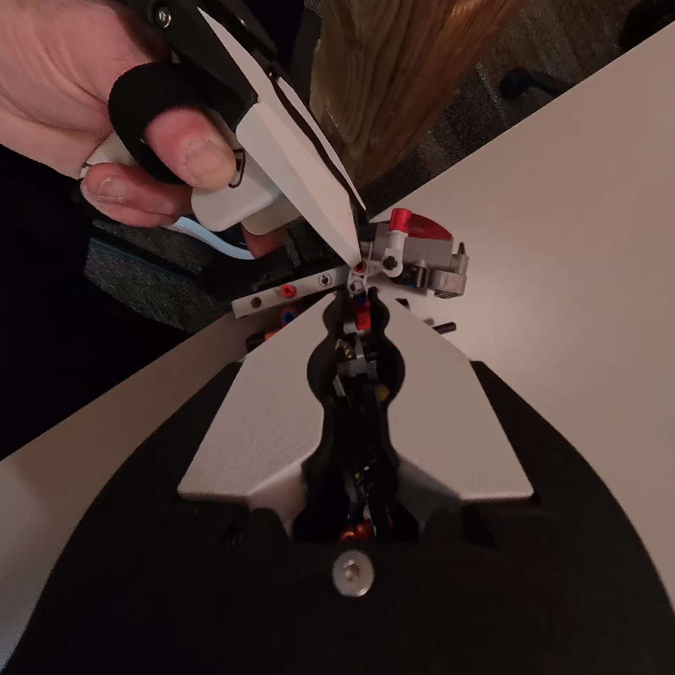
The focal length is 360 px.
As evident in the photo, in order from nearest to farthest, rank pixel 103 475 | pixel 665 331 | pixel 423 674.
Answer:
1. pixel 423 674
2. pixel 103 475
3. pixel 665 331

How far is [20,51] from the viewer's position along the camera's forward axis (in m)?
0.131

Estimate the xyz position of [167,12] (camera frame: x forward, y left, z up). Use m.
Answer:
(0.114, 0.054, 0.104)

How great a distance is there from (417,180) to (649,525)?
88.3cm

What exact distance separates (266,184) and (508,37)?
115.7cm

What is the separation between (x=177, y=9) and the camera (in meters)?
0.112

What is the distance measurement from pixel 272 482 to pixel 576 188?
211mm

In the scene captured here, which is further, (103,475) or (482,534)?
(103,475)

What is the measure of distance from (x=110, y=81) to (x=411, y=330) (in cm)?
14.1

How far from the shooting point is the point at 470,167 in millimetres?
175

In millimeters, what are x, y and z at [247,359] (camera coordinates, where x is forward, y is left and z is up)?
(96, 24, -6)

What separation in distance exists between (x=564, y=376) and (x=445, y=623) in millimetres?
190

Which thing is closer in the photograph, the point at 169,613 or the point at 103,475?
the point at 169,613

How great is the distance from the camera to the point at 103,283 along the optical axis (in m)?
0.874

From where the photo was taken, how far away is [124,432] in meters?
0.176

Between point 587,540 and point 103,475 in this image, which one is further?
point 103,475

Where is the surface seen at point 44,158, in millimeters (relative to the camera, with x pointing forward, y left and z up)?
(177, 140, 86)

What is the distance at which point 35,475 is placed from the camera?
174 millimetres

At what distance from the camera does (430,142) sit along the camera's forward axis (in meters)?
0.906

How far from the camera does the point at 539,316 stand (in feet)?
0.621

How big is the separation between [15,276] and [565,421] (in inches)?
17.27

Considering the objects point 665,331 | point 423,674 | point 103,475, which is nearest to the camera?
point 423,674

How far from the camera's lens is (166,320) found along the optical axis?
90.6 centimetres
